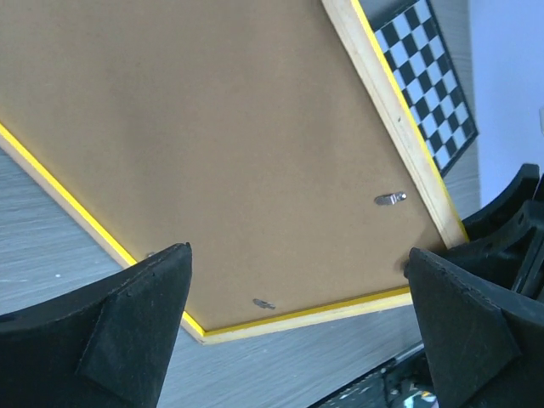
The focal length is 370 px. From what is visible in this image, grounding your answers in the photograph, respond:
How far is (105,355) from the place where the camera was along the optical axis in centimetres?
8.8

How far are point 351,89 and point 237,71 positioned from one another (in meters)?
0.073

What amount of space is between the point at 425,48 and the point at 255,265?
54.2 centimetres

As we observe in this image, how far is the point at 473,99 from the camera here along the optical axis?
77.2cm

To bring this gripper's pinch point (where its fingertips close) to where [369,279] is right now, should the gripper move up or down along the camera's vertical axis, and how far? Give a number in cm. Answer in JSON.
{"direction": "down", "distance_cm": 4.8}

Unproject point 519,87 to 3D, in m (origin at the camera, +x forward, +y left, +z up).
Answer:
(0.707, -0.509, 0.240)

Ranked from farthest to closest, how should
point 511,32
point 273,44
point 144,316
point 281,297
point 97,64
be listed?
point 511,32 → point 281,297 → point 97,64 → point 273,44 → point 144,316

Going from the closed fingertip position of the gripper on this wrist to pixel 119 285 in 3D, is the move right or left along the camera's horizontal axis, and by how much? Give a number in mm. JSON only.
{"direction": "left", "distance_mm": 51}

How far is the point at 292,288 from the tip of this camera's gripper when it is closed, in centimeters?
22.0

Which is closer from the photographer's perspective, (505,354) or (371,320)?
(505,354)

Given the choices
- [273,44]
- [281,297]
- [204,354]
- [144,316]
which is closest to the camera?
[144,316]

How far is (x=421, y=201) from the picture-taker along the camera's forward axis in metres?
0.258

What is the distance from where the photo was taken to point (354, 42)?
201 millimetres

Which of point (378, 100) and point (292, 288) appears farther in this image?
point (292, 288)

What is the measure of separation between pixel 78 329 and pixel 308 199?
22.4cm

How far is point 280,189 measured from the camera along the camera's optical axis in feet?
0.953

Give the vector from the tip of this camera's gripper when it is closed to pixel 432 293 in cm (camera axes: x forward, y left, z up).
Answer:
(-3.5, -4.0, -1.0)

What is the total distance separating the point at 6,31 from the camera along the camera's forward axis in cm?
28.3

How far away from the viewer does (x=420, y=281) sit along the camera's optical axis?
0.127 meters

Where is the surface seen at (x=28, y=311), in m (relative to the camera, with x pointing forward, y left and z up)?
(0.083, 0.052, -0.023)

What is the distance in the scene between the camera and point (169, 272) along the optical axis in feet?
0.417

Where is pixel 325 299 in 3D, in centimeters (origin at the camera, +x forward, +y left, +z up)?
(35.3, -5.3, -9.3)

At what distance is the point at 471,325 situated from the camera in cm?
8.7

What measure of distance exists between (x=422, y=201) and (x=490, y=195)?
655 millimetres

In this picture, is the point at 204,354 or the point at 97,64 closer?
the point at 97,64

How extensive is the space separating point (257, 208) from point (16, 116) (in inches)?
8.85

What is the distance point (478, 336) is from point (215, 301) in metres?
0.359
